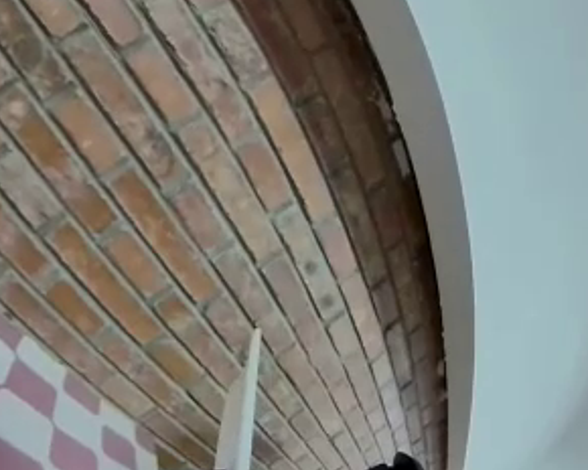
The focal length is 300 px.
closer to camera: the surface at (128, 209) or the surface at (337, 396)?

The surface at (128, 209).

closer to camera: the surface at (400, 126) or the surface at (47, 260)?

The surface at (47, 260).

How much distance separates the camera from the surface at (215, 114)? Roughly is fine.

Approx. 43 centimeters.

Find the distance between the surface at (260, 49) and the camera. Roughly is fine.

Approx. 44 centimeters.

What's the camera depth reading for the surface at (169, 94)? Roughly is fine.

Approx. 39 centimeters.

